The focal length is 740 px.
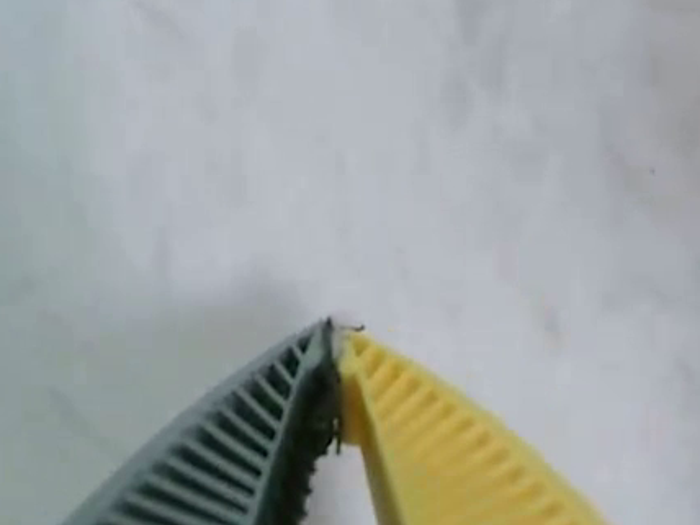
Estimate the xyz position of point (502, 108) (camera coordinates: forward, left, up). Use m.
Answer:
(0.142, -0.030, 0.030)

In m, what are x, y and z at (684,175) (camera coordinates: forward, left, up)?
(0.135, -0.063, 0.016)

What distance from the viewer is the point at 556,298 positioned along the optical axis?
13.7 cm

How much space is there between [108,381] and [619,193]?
0.105 meters

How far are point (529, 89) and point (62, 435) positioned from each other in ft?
0.371

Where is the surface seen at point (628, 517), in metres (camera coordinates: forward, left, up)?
(0.132, -0.050, -0.046)

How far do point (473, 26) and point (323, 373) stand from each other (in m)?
0.075

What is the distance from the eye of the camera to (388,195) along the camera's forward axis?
144 millimetres

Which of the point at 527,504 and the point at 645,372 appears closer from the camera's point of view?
the point at 527,504

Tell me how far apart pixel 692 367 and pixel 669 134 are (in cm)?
4.3

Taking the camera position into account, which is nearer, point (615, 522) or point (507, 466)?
point (507, 466)

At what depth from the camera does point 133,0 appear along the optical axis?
155mm

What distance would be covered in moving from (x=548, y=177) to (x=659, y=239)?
23 millimetres

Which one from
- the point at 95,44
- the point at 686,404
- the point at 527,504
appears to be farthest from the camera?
the point at 95,44

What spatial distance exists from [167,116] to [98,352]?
4.9 cm

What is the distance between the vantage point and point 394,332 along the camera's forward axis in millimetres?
141

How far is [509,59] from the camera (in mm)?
142

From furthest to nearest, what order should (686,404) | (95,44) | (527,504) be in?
1. (95,44)
2. (686,404)
3. (527,504)

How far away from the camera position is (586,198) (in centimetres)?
13.8

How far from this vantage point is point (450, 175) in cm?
14.2

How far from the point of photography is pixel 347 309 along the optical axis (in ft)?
0.469

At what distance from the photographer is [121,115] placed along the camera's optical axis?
15.3 cm

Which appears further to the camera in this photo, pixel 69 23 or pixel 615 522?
pixel 69 23
